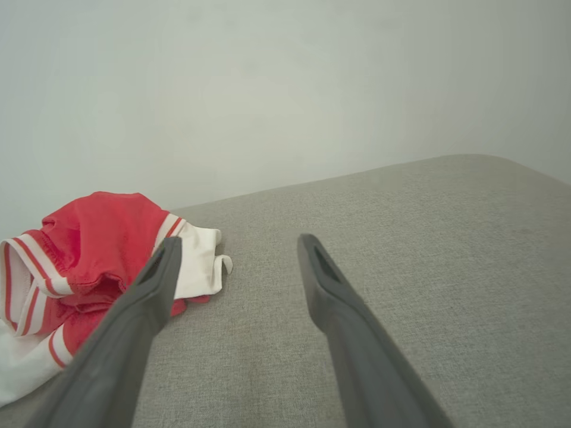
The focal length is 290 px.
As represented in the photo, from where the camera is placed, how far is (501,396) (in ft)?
0.555

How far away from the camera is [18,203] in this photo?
2.070ft

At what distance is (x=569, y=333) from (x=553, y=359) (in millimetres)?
28

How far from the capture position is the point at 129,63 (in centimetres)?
54.0

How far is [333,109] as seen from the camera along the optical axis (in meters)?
0.610

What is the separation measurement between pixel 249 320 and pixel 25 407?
18.9 cm

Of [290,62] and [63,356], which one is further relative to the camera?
[290,62]

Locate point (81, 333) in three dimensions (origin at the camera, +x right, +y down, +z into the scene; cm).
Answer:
(-15.4, 8.9, 19.3)

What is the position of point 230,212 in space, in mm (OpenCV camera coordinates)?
(-81, -2, 421)

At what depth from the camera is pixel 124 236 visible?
22.4 cm

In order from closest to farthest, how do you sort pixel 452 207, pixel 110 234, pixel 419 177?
pixel 110 234 < pixel 452 207 < pixel 419 177

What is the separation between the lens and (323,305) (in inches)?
3.33

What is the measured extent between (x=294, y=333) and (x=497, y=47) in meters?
0.658

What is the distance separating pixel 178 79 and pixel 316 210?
40.0cm

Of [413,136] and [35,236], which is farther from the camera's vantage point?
[413,136]

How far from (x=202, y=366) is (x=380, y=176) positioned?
1.221ft

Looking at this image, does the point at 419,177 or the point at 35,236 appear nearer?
the point at 35,236

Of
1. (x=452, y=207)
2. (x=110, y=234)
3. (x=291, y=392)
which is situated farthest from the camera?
(x=452, y=207)

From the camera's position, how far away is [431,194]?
0.382 m

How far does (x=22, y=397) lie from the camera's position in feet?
0.626

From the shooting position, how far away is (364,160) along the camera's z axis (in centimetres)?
65.6

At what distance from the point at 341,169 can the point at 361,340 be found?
0.612 metres

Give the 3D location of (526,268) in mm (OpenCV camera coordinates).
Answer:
(195, 45, 250)
